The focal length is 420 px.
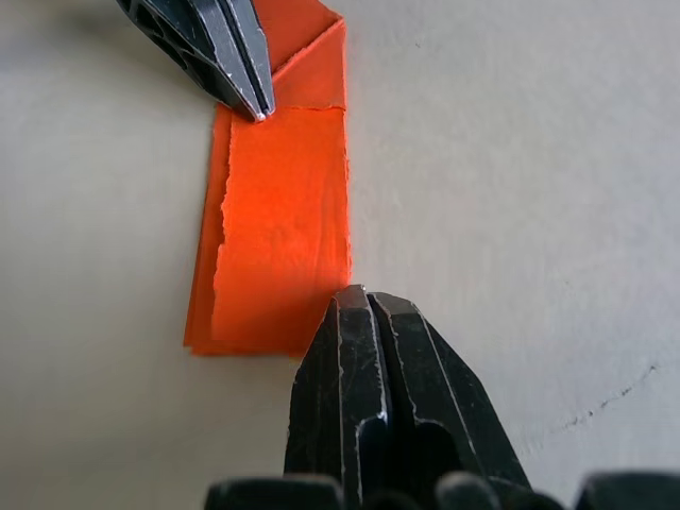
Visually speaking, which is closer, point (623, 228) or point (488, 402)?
point (488, 402)

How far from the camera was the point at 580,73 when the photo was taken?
14.0 centimetres

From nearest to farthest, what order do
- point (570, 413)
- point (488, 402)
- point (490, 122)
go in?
point (488, 402)
point (570, 413)
point (490, 122)

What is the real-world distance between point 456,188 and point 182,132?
8.6cm

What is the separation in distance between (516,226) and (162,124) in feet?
0.366

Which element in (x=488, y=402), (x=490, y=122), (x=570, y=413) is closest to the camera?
(x=488, y=402)

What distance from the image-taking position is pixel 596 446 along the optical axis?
3.75 inches

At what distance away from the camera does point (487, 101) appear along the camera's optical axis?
13.3cm

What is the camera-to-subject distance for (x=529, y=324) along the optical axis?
106 mm

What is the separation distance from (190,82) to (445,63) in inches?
3.32

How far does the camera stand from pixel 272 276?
10.6 centimetres

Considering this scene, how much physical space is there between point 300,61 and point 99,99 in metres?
0.065

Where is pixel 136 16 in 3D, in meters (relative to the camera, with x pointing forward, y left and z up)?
(0.118, 0.059, 0.068)

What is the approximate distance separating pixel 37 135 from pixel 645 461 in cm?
18.5

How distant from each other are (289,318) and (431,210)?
50 millimetres

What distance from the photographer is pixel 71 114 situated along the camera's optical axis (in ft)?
0.422

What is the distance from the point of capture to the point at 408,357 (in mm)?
68

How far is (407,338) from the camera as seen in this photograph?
0.072 metres

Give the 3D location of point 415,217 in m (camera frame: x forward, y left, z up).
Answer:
(0.117, -0.021, 0.010)

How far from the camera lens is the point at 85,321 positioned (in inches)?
4.16

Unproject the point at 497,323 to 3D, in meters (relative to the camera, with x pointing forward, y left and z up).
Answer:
(0.106, -0.040, -0.018)

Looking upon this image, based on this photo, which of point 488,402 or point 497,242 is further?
point 497,242
